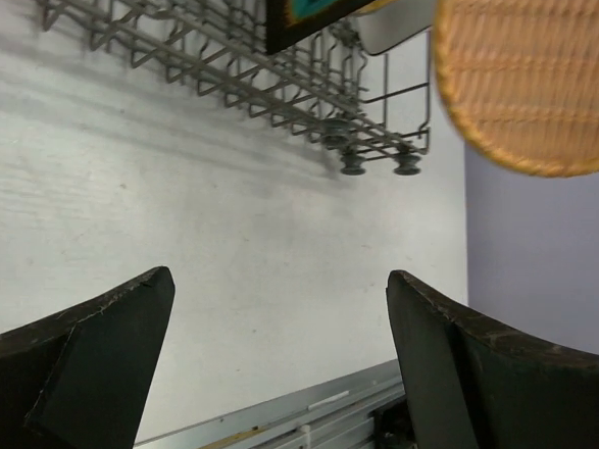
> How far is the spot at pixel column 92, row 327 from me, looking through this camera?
around 90 mm
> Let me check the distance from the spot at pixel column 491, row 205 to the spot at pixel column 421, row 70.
around 303 mm
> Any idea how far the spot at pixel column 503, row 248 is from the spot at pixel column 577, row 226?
around 124 mm
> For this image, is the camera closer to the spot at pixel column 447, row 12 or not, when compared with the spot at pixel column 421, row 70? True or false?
true
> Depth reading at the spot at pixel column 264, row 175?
around 396 mm
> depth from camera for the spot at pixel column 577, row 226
around 696 mm
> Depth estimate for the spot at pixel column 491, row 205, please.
around 788 mm
